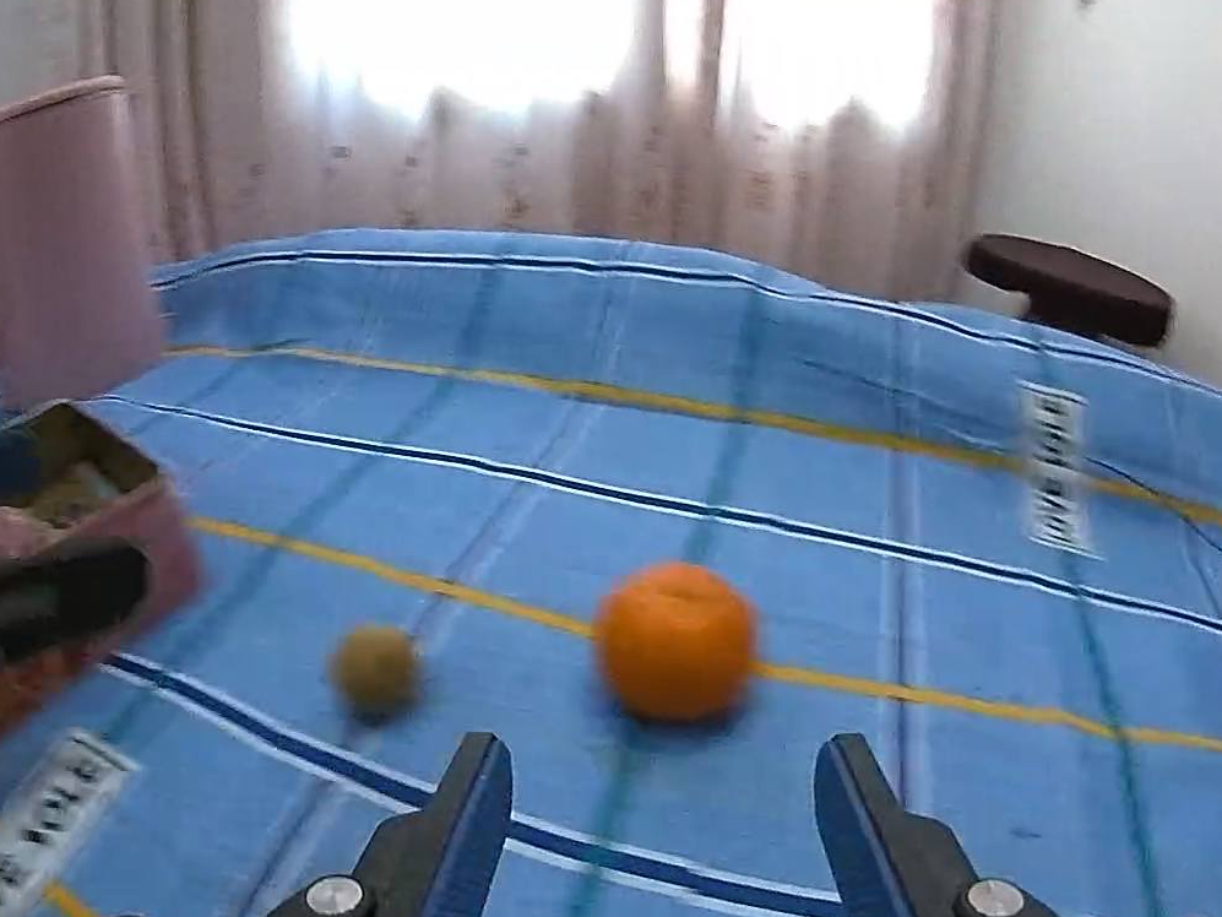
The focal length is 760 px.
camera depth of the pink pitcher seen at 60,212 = 33 cm
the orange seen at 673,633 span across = 4 cm
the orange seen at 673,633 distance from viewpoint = 20 cm
